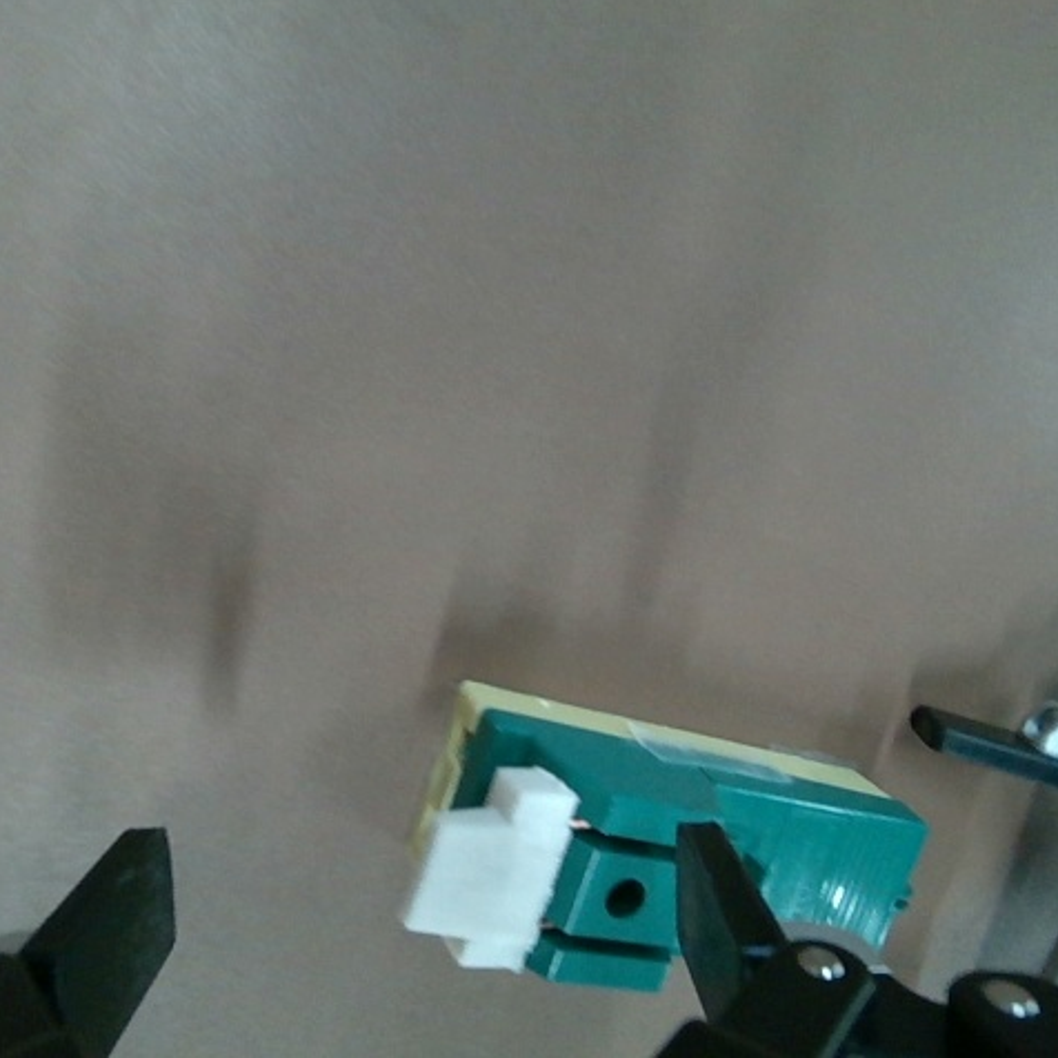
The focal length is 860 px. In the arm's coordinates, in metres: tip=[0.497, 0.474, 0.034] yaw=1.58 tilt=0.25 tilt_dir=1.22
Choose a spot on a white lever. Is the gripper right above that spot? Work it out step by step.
White lever: at (492, 870)
Where the gripper would land: (424, 841)
Gap right in the image ~ 0.011 m
Gap up in the image ~ -0.004 m
Image right, in the arm's axes = (cos(yaw), sin(yaw)) = (cos(1.58), sin(1.58)) = (-0.009, 1.000)
Image up, in the arm's axes = (-sin(yaw), cos(yaw)) = (-1.000, -0.009)
Move = gap right * image right + gap up * image up = 0.011 * (-0.009, 1.000) + (-0.004) * (-1.000, -0.009) = (0.004, 0.011) m
Goal = tip + move = (0.497, 0.474) + (0.004, 0.011) = (0.501, 0.485) m
Distance to move = sqrt(0.004**2 + 0.011**2) = 0.012 m
Lined up (within 0.02 m)? 0.012 < 0.02, so yes
